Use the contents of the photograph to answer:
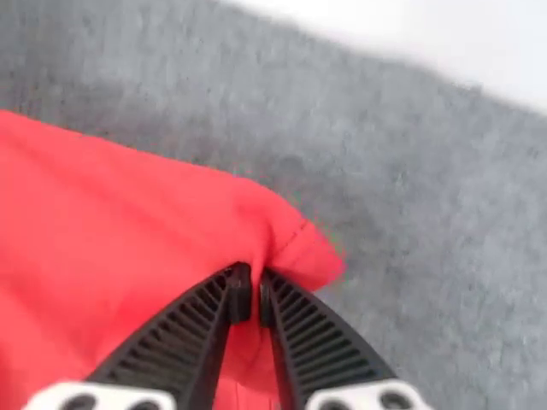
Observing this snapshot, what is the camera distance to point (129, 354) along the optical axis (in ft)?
0.280

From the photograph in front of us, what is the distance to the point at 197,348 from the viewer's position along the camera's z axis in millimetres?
91

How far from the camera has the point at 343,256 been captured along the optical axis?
0.775ft

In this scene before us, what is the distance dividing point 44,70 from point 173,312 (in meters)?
0.207

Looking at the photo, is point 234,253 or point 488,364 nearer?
point 234,253

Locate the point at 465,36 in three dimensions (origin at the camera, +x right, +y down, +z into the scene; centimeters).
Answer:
(12.6, -11.6, 26.6)

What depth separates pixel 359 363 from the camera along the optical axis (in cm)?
8.6

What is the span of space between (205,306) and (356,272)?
0.143m

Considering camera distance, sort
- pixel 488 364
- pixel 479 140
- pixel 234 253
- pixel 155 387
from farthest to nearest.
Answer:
pixel 479 140 > pixel 488 364 > pixel 234 253 > pixel 155 387

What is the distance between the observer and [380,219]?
0.810ft

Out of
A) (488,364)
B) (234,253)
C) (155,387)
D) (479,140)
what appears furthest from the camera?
(479,140)

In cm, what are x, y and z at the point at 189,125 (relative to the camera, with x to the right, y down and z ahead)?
(-5.7, -4.9, 23.9)

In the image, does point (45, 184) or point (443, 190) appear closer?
point (45, 184)

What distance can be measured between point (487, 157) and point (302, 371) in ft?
0.812

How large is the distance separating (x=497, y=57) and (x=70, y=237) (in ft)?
0.960

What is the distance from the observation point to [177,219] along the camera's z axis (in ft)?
0.522

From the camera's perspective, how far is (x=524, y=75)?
283mm

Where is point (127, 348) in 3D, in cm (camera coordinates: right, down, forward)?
(-3.4, 3.2, 8.7)

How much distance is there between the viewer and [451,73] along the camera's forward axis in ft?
0.946

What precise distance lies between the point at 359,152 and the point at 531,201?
13.0 cm

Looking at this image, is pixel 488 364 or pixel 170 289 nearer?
pixel 170 289

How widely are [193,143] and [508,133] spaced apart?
0.227m

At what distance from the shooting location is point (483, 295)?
0.249 metres
